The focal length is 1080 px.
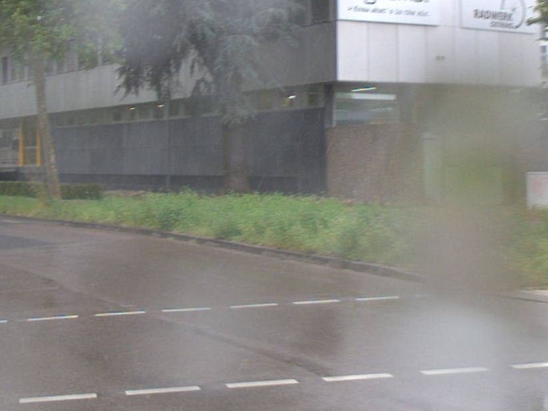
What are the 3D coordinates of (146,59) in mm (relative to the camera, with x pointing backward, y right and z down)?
(-34603, -4083, -4440)

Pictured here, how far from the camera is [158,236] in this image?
67.6 feet

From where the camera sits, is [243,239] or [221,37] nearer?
[243,239]

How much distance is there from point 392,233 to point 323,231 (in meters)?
1.65

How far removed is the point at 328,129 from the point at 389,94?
2.91m

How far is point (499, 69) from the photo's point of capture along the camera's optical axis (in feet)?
125

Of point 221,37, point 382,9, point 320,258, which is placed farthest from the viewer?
point 382,9

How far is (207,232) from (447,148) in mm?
15275

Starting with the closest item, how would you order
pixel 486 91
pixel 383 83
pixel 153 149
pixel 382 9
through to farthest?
1. pixel 382 9
2. pixel 383 83
3. pixel 486 91
4. pixel 153 149

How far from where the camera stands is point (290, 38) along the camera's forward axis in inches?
1285

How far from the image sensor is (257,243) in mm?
17559

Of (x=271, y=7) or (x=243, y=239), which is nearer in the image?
(x=243, y=239)

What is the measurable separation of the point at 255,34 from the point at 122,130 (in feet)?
62.5

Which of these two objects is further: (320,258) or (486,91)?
(486,91)

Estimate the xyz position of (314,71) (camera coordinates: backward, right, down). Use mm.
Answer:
(-35941, 1377, -4252)

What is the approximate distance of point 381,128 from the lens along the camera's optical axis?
33920 mm

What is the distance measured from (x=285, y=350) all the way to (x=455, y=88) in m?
35.3

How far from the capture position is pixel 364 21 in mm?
35126

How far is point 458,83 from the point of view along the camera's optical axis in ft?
122

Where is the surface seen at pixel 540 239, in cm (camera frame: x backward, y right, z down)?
(-1378, 342, 42)

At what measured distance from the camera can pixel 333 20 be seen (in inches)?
1379

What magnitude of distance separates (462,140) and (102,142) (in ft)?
81.5

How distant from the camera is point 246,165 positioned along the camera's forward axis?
119 feet
